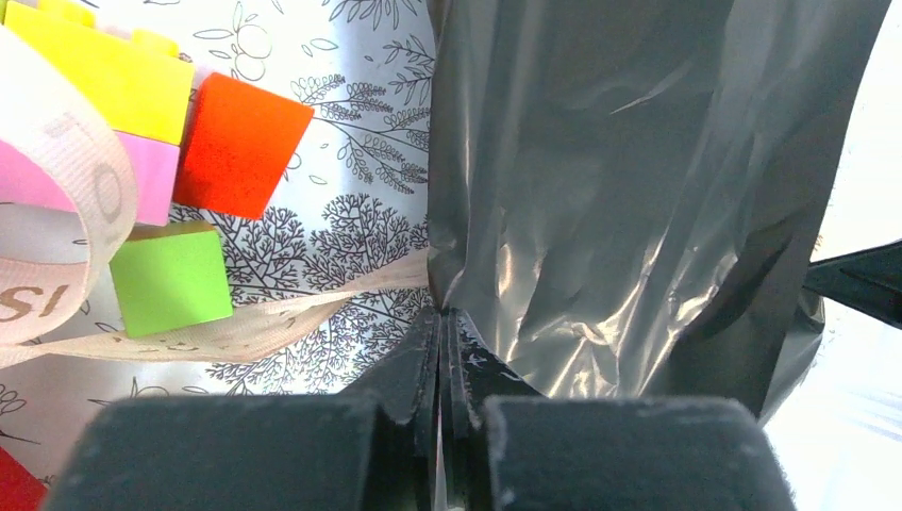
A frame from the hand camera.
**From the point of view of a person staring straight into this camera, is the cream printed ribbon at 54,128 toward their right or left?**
Right

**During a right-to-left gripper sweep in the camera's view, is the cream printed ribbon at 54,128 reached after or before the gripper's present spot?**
After

